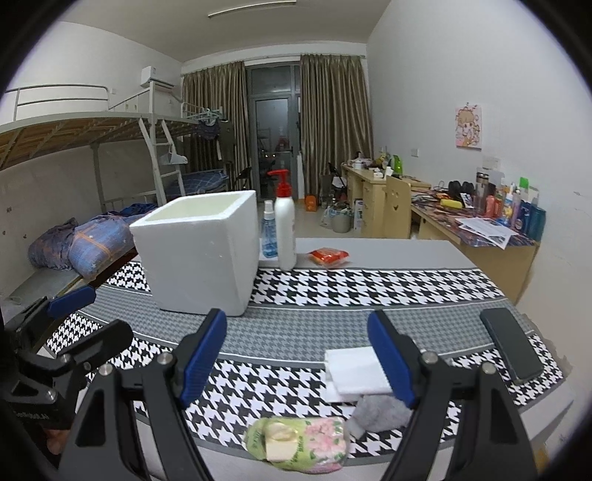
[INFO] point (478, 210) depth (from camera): 0.888m
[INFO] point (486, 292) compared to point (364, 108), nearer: point (486, 292)
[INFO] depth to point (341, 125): 3.288m
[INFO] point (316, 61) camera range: 2.789m
